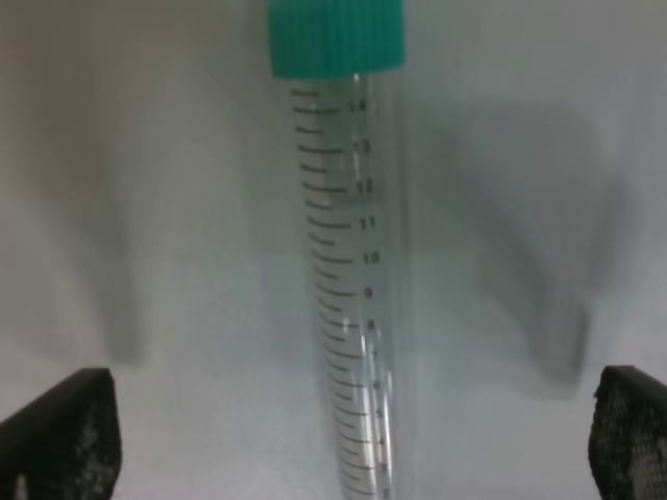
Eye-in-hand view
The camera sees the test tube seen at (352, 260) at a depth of 0.109 m.
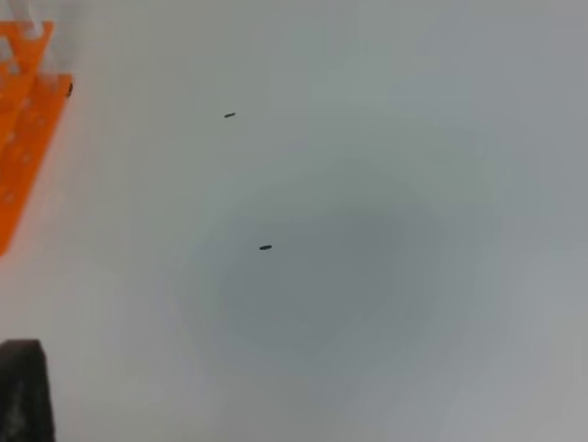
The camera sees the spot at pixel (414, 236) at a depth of 0.475 m.
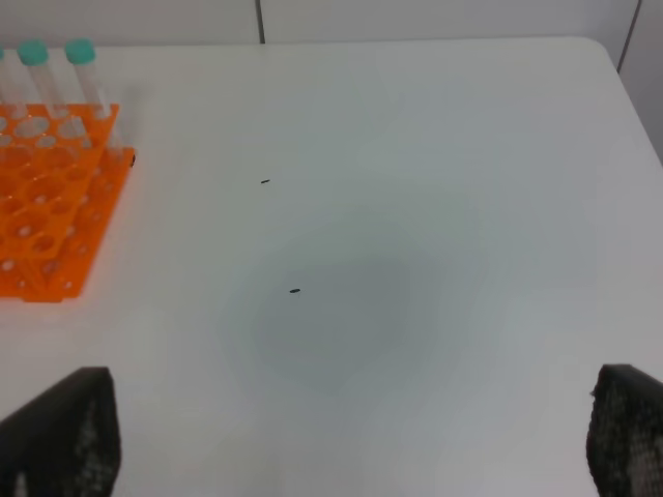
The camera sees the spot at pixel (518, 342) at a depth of 0.441 m.
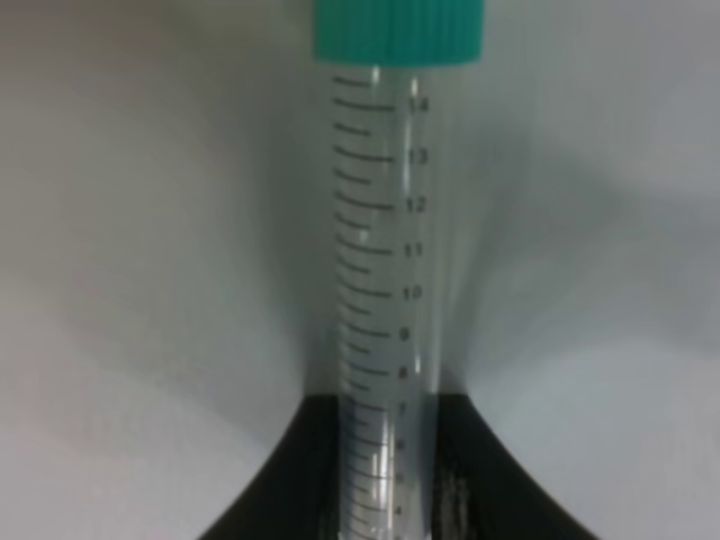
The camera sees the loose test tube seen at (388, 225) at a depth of 0.092 m.
